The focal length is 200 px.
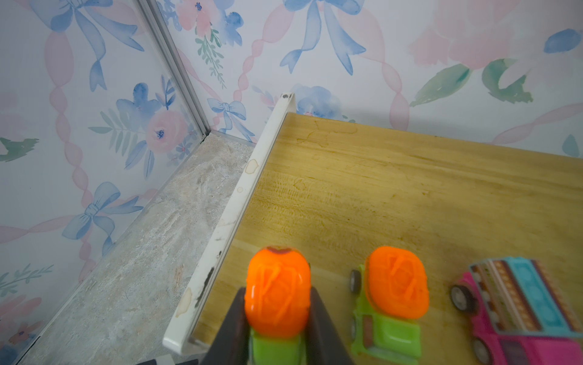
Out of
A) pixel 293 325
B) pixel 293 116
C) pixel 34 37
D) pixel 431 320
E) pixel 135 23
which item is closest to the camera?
pixel 293 325

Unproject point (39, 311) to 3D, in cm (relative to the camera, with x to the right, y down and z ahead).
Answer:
(-54.0, 27.8, 46.7)

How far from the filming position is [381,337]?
0.092 meters

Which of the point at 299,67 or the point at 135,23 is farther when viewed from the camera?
the point at 135,23

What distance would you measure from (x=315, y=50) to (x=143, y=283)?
599mm

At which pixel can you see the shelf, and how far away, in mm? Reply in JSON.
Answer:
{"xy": [378, 189], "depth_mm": 162}

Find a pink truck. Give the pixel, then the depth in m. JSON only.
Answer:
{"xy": [516, 303], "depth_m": 0.090}

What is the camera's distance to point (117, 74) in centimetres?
47.2

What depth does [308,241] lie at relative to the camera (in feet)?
0.477

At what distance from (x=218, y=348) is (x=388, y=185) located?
0.507ft

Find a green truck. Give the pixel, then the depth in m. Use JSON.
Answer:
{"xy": [277, 271], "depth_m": 0.078}

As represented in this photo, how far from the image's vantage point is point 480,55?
11.88 inches

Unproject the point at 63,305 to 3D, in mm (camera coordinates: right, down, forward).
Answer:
(-520, 284, 500)

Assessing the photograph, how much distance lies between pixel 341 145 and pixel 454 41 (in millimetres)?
285

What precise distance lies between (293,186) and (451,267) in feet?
0.378

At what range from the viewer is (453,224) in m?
0.143

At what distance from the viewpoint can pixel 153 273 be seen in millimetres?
480

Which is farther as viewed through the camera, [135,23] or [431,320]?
[135,23]

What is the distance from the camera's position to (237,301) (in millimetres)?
82

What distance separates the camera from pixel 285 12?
0.376 metres
